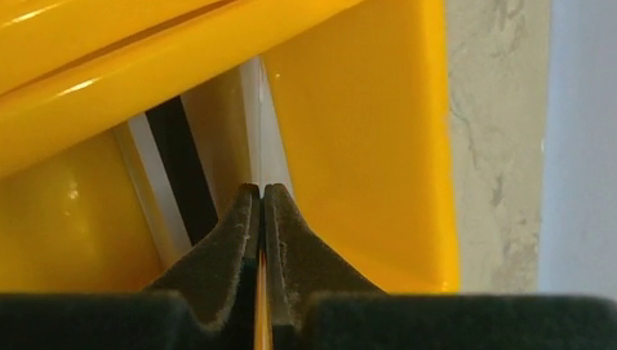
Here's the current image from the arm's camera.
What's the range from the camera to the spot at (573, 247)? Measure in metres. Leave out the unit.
0.480
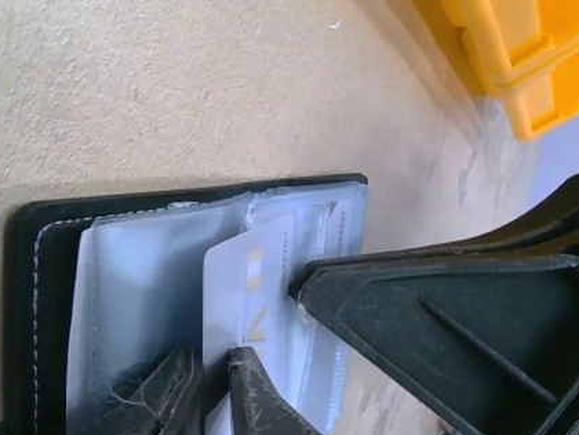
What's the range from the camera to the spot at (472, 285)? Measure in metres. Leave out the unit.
0.179
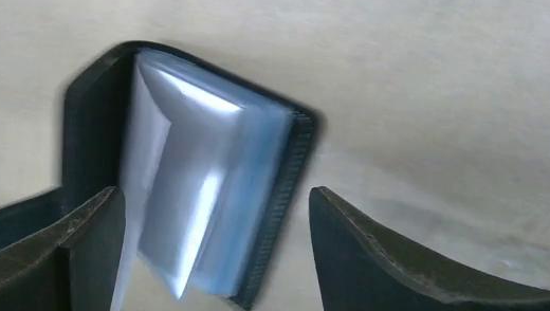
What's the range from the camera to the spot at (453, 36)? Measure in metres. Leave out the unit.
0.143
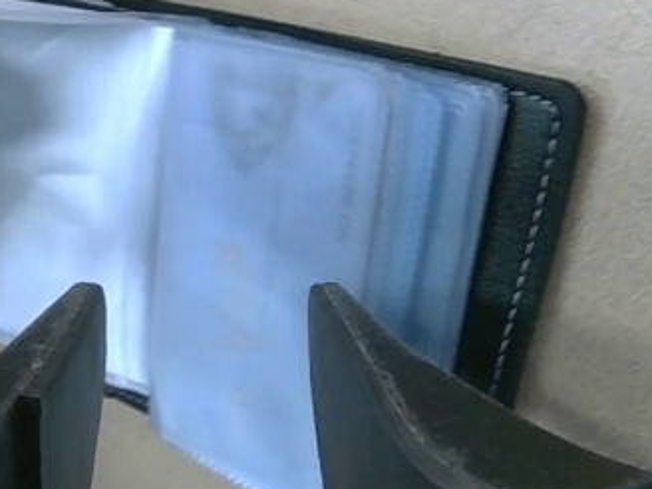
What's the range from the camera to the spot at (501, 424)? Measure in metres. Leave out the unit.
0.089
